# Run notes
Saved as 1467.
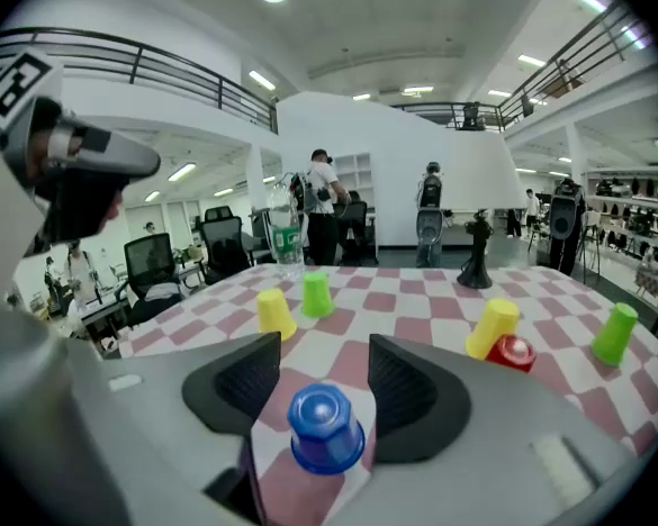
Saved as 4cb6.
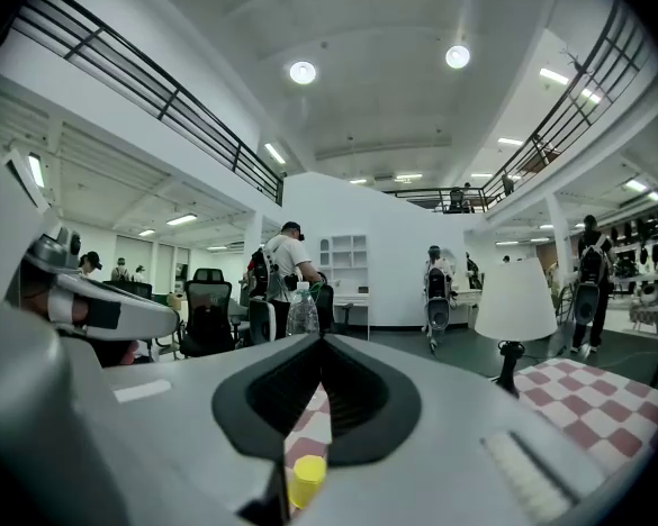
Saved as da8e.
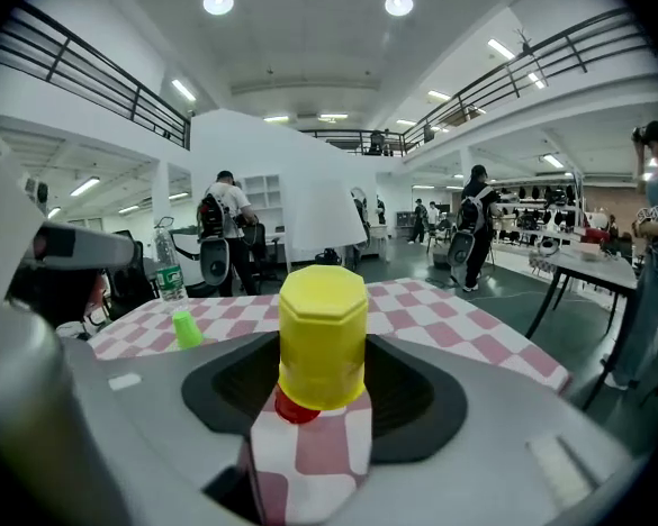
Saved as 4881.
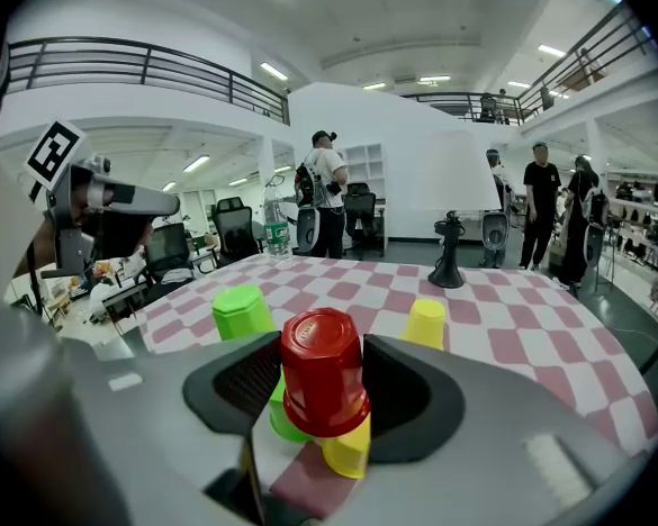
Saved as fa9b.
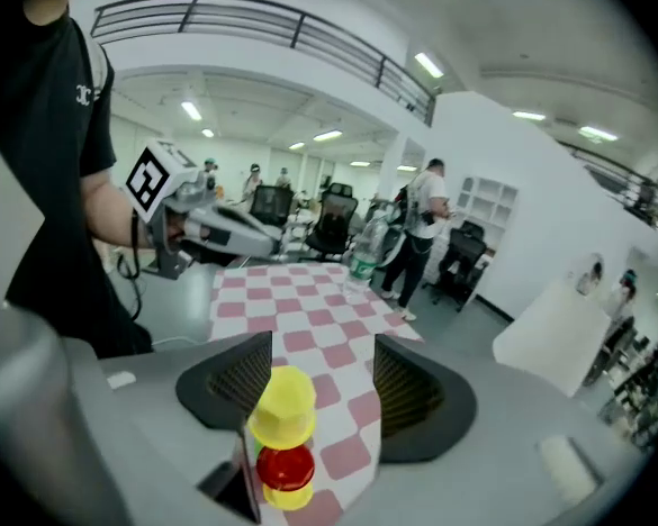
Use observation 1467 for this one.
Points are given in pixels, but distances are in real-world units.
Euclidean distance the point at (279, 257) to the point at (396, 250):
2.9 meters
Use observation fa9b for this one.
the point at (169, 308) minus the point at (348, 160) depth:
-3.5 meters
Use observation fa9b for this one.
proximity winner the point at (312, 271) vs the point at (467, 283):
The point at (312, 271)
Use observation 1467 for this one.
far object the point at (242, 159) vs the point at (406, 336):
The point at (242, 159)
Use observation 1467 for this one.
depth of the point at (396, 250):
3.0 meters
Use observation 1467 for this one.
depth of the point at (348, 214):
2.2 meters
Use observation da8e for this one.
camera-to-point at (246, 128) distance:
2.4 meters
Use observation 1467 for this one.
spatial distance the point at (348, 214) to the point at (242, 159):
2.8 meters
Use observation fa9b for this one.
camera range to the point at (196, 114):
2.3 meters
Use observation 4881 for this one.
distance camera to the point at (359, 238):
2.4 meters
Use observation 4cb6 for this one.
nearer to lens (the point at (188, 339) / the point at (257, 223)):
The point at (188, 339)
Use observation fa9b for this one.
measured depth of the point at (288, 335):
0.4 meters
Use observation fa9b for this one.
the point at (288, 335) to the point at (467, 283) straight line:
2.2 meters
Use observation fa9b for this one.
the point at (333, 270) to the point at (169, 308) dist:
1.5 meters
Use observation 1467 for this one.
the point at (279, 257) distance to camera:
0.5 meters
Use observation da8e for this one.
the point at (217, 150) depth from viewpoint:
2.4 meters
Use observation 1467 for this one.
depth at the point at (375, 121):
2.3 meters
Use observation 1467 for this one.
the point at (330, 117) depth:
2.5 meters
